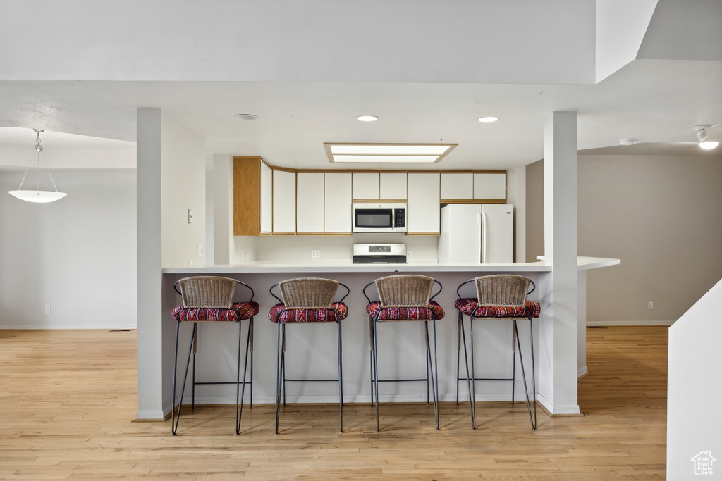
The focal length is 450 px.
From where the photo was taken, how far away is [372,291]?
131 inches

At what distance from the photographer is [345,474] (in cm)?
232

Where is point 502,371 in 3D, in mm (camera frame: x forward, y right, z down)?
(3361, 1048, 972)

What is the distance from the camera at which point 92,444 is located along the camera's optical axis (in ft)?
8.80

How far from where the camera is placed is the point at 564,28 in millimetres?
2549

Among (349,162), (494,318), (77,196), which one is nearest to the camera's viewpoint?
(494,318)

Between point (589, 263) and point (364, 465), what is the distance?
235 cm

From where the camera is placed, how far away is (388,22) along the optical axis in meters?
2.51

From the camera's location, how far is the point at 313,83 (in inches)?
101

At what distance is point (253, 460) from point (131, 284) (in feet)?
14.3

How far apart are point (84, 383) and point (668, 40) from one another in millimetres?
4669

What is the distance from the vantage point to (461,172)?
5805 mm

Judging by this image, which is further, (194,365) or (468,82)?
(194,365)

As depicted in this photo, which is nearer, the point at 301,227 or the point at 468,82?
the point at 468,82

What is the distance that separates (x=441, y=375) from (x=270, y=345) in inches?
50.4

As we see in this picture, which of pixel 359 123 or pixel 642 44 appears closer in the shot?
pixel 642 44

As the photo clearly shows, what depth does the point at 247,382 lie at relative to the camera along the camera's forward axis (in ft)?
10.7

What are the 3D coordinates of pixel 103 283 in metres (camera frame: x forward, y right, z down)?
(6.00, -3.40, 0.57)

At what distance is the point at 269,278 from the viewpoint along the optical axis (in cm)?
331

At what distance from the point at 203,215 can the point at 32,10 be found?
1.78 m

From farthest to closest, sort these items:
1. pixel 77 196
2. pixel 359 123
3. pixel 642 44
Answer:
pixel 77 196 → pixel 359 123 → pixel 642 44

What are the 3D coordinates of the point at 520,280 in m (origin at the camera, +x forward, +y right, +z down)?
(2.85, 1.00, 0.25)

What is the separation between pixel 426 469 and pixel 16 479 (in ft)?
6.82
